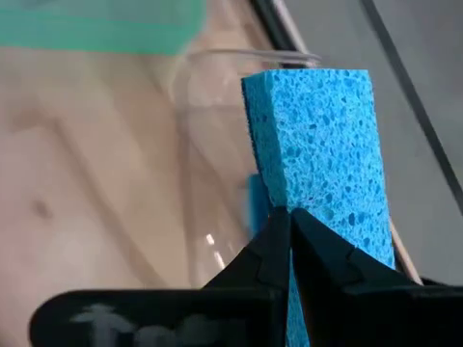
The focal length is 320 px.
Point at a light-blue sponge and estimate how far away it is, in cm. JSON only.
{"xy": [310, 105], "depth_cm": 11.5}
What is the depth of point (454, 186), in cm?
168.3
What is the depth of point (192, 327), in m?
0.034
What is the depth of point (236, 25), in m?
0.351
